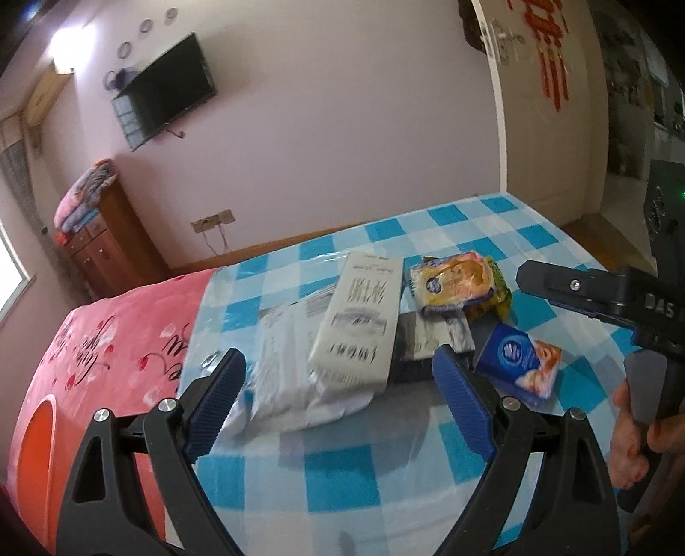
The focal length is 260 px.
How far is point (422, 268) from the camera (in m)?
0.243
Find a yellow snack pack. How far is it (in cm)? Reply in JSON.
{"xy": [454, 286], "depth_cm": 21.9}
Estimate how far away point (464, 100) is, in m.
1.000
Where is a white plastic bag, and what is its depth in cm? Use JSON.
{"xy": [296, 372], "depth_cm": 18.9}
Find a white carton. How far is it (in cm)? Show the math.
Position in the image: (360, 324)
Edges: (323, 318), (395, 331)
Span in pixels = √((395 - 323)² + (331 - 318)²) = 73 px
True span ≈ 5.3 cm
Depth = focal length × true span / span in pixels = 260 × 5.3 / 73 = 18.9 cm
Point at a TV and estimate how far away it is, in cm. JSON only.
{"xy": [167, 115], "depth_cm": 101.2}
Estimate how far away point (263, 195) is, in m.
1.443
